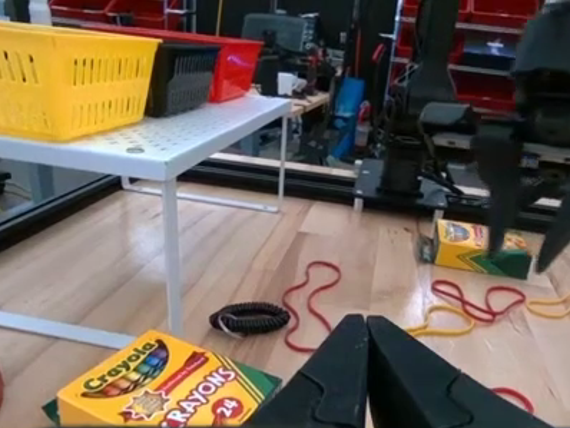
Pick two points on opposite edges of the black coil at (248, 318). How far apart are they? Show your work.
True size: about 6.0 cm
Opposite edges: (209, 323), (288, 314)
Size in the image = sqrt((288 - 209)^2 + (323 - 314)^2) = 80 px
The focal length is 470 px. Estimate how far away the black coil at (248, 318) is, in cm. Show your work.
Distance = focal length * true size / size in the image = 470 * 6.0 / 80 = 35.2 cm
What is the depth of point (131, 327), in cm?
34.1
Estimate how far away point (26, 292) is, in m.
0.368
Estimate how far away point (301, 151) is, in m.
2.485
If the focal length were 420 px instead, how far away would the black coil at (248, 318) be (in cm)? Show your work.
Distance = focal length * true size / size in the image = 420 * 6.0 / 80 = 31.5 cm
